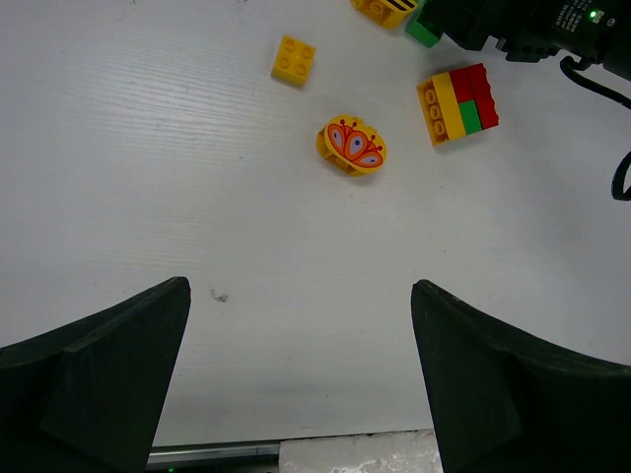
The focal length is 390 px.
[request] Sweeping right in the camera image, does the gripper travel away from or toward the green brick located at (467, 108)?
[reply] toward
[request] From the camera's view, the space between the green brick located at (467, 108) and the small yellow brick located at (294, 59) lies on which side of the small yellow brick located at (294, 59), left or right?
[reply] right
[request] Which direction, right or left, must x grow across the image so that the small yellow brick located at (294, 59) gets a larger x than the long yellow plastic brick located at (444, 86)?
[reply] left
